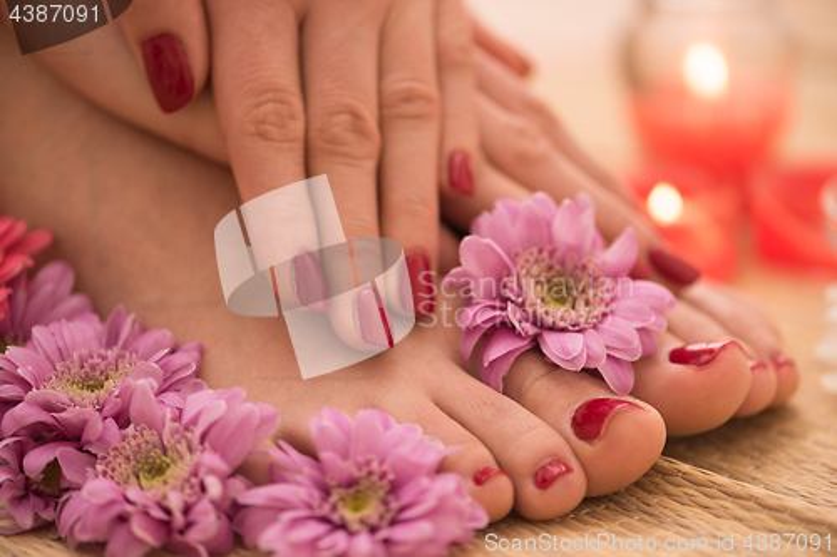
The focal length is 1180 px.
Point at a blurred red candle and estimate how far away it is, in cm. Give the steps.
Pixel: (710, 114)
Edges: (635, 112), (784, 116)
Span in pixels = √((784 − 635)² + (116 − 112)²) = 149 px
Actual span ≈ 6.3 cm
Depth = focal length × actual span ÷ span in pixels = 1180 × 6.3 ÷ 149 = 49.9 cm
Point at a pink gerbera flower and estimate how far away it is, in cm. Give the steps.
Pixel: (554, 291)
Edges: (459, 248), (655, 338)
Span in pixels = √((655 − 459)² + (338 − 248)²) = 216 px
Actual span ≈ 5.8 cm
Depth = focal length × actual span ÷ span in pixels = 1180 × 5.8 ÷ 216 = 31.7 cm
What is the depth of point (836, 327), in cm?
36.5
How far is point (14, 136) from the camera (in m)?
0.371
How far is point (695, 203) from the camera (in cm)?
45.6
